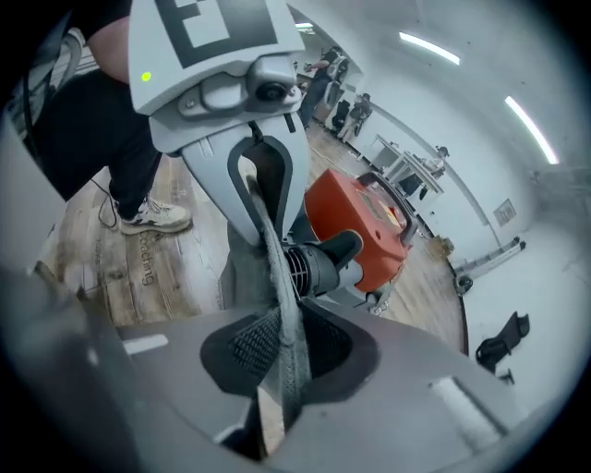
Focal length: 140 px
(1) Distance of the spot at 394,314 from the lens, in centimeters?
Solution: 69.4 centimeters
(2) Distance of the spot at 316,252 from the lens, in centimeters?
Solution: 14.5 centimeters
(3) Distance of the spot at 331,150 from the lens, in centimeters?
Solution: 234.4 centimeters
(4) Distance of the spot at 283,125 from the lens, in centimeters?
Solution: 9.0 centimeters
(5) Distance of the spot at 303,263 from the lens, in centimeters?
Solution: 13.4 centimeters
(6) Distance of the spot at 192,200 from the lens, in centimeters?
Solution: 53.0 centimeters
